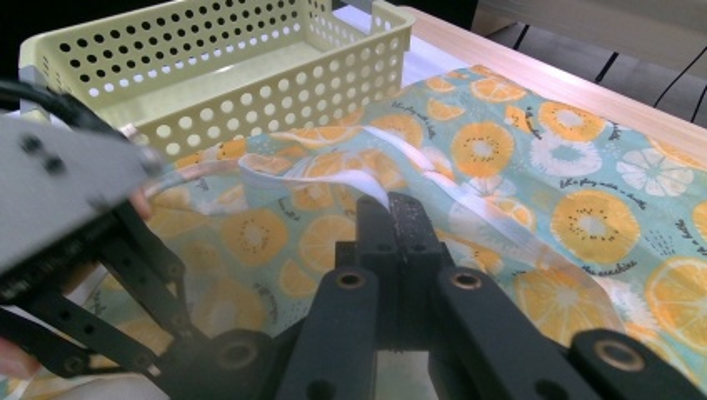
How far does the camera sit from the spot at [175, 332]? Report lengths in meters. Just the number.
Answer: 0.158
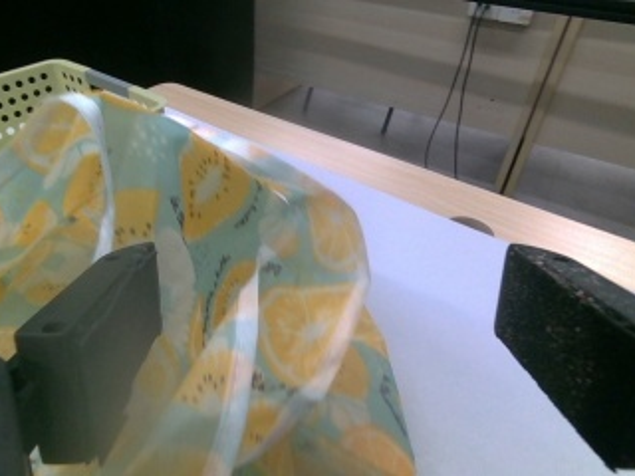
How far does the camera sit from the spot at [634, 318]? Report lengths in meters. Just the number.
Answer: 0.069
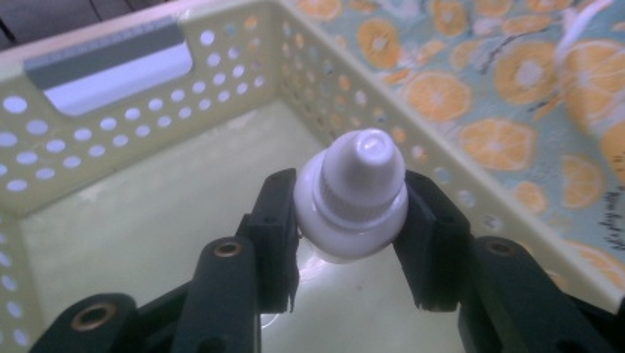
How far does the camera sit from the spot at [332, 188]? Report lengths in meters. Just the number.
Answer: 0.075
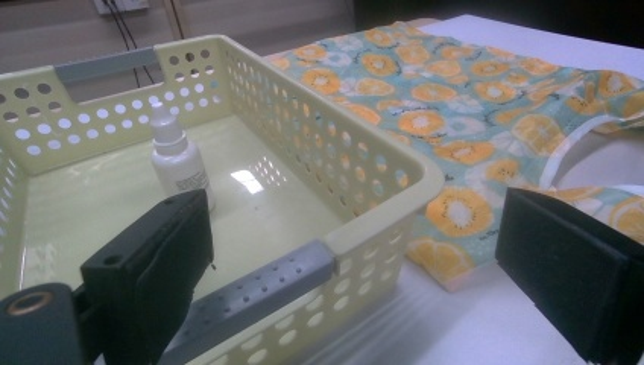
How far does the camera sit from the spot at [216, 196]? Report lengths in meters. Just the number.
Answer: 0.260
